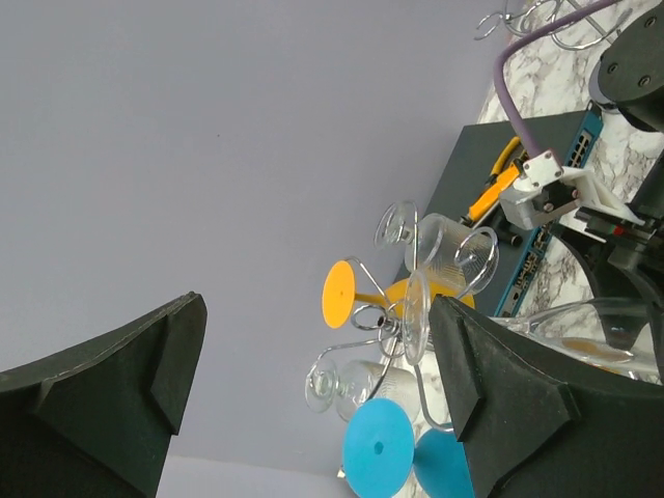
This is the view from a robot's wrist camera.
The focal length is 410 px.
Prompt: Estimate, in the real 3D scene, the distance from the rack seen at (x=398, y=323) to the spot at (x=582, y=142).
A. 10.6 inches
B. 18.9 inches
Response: B.

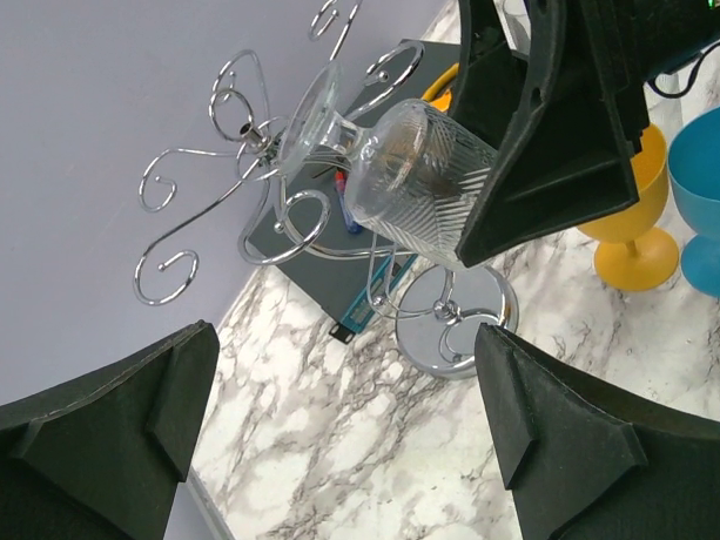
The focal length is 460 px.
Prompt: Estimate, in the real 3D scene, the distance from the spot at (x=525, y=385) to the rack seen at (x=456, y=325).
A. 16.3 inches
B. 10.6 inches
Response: A.

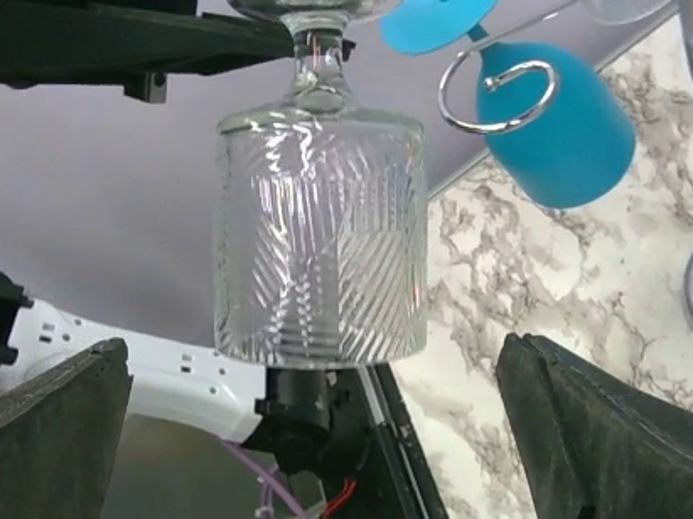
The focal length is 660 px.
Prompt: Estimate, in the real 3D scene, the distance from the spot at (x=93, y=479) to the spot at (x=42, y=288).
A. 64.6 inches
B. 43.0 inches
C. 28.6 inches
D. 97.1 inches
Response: C.

